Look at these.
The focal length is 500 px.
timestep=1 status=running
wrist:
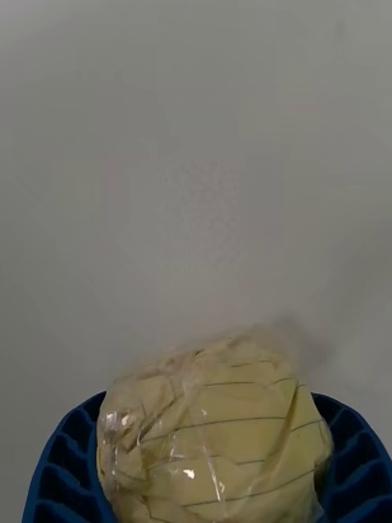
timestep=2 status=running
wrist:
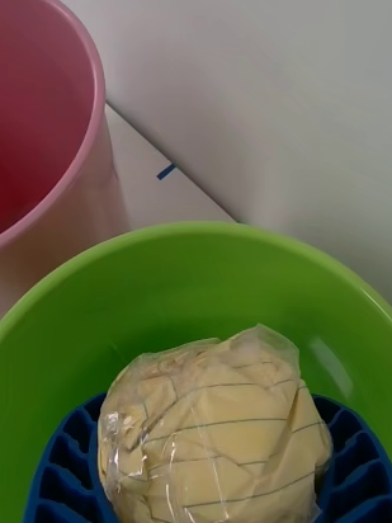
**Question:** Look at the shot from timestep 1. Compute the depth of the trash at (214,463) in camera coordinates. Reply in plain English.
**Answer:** The photo places the trash at (214,463) at a depth of 0.099 m.

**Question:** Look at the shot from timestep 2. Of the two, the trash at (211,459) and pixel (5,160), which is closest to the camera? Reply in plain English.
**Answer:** Comparing how far the trash at (211,459) and pixel (5,160) are from the camera, the nearer is the trash at (211,459).

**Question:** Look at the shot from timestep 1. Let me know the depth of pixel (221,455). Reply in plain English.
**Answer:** Pixel (221,455) sits 0.100 m from the camera.

